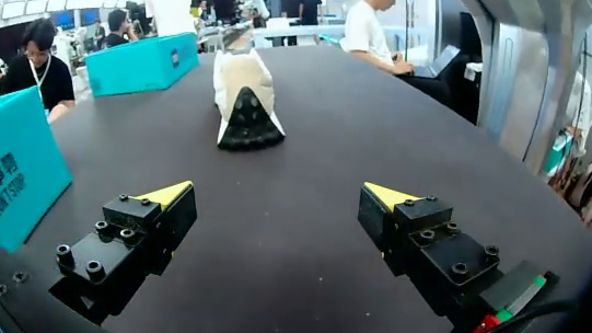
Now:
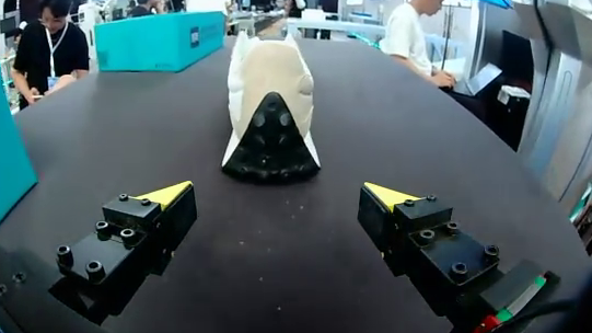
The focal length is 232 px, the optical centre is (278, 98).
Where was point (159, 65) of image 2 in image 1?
[148, 85]
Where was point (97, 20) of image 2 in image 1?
[69, 51]
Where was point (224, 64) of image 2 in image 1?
[206, 78]
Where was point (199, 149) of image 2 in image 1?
[198, 139]
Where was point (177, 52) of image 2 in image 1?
[162, 72]
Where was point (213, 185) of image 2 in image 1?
[213, 158]
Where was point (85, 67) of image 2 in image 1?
[71, 97]
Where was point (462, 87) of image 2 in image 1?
[425, 71]
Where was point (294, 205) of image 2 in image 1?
[270, 161]
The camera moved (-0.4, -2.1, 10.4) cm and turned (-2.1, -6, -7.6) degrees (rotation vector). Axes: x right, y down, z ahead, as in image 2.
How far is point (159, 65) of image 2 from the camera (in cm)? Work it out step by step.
Match in image 1: (148, 85)
Lens distortion: too large to triangulate
Depth by eye: about 51.7 cm
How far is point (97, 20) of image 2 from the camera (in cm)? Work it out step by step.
Match in image 1: (69, 51)
Lens distortion: too large to triangulate
Depth by eye: about 424.4 cm
